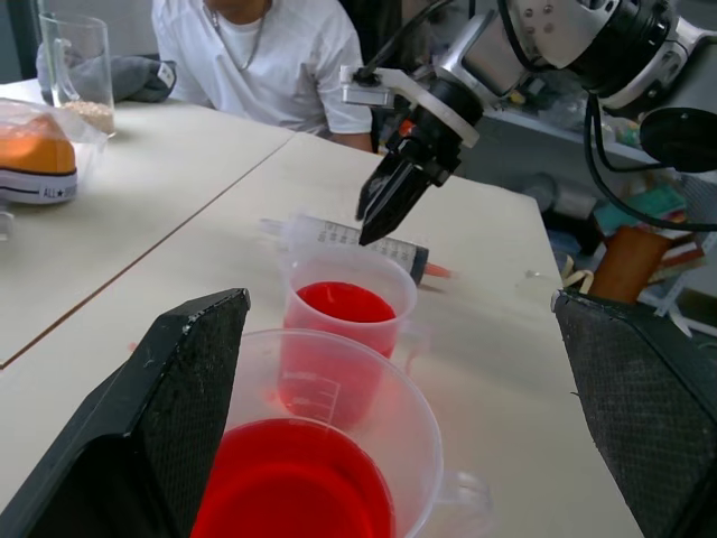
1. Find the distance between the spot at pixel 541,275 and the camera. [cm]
46.2
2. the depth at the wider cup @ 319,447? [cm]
19.0
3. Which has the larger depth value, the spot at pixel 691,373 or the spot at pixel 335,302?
spot at pixel 335,302
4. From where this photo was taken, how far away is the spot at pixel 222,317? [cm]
8.3
